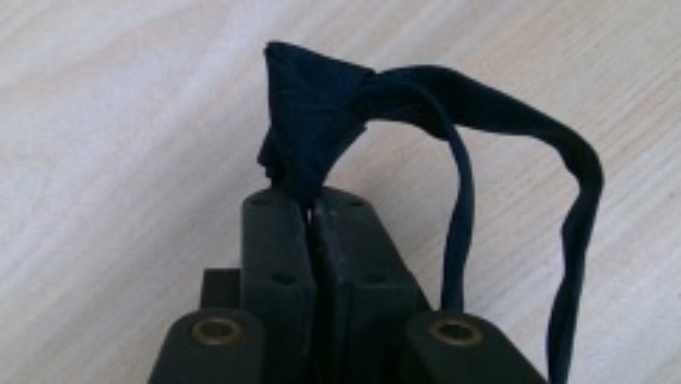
viewer distance to point (x=334, y=312) (centimeters):
9
depth to point (x=9, y=354) (centimeters):
13
point (x=168, y=309) z distance from camera (centimeters):
14
